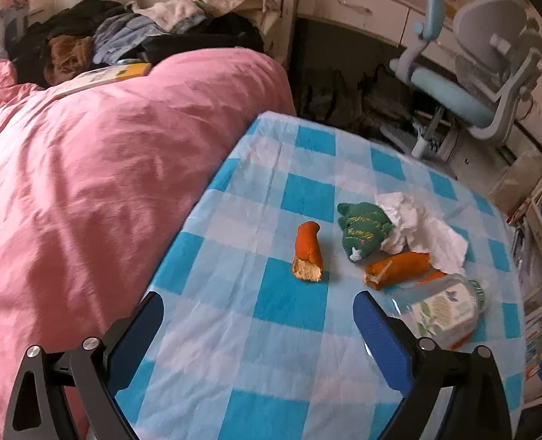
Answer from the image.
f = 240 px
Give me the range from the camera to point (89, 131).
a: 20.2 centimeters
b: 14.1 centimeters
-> a
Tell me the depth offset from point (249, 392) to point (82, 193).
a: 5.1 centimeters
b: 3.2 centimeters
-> b
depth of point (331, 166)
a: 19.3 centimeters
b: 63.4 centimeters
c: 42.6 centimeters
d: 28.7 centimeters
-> d
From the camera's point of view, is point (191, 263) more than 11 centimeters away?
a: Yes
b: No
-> a
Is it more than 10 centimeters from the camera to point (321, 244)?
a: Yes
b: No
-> a
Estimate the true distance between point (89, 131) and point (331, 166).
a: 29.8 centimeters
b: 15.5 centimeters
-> a
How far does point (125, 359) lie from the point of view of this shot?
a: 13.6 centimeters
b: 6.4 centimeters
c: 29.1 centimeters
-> b
